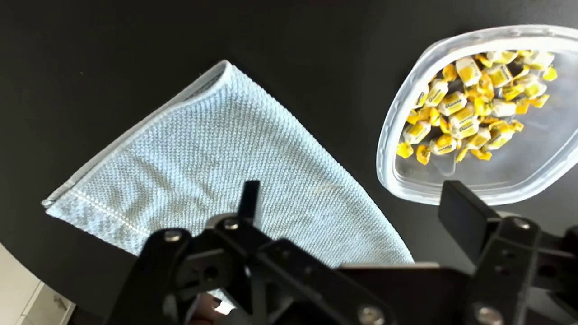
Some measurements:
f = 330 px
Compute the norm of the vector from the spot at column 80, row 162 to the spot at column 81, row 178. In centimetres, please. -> 2.5 cm
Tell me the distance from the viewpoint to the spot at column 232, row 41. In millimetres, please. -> 272 mm
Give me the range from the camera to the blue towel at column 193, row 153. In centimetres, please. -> 34.5 cm
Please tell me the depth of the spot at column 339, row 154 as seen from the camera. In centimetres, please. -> 35.7 cm
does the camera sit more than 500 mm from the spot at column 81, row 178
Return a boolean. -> false
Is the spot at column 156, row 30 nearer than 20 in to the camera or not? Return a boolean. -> true
